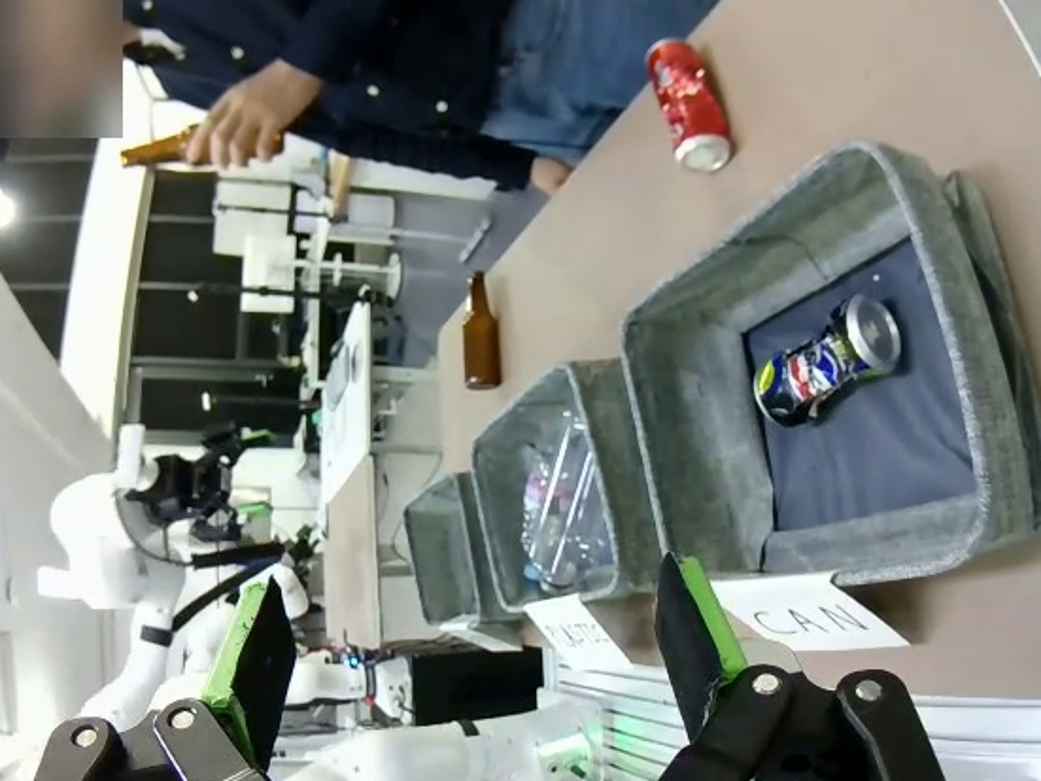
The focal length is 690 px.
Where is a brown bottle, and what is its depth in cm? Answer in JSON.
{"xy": [482, 364], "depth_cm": 106.4}
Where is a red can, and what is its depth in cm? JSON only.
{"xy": [698, 120], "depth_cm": 52.5}
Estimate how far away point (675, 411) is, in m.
0.52
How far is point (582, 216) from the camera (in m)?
0.80
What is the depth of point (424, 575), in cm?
117.6
